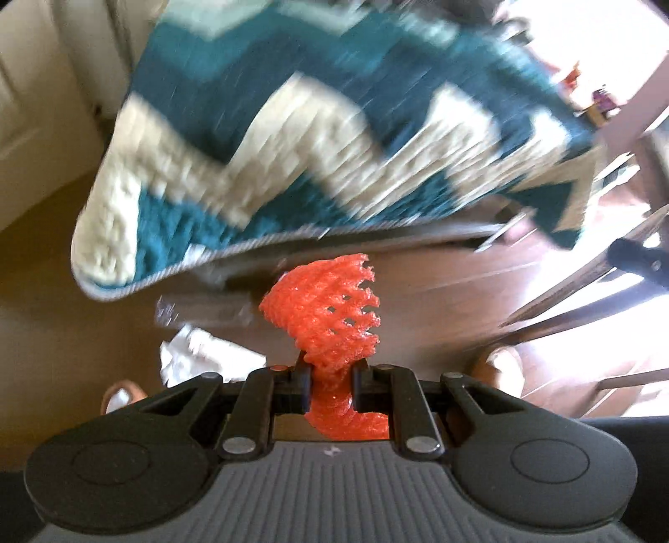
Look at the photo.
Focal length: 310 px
Q1. The crumpled white paper sheet vs the spot at pixel column 325, row 45: is the first one nearer the camera? Don't guess: give skip if it isn't shown.
A1. no

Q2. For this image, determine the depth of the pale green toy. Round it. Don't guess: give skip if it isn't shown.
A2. skip

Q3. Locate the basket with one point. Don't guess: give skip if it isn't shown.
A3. skip

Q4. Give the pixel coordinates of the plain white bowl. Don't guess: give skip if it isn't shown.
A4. skip

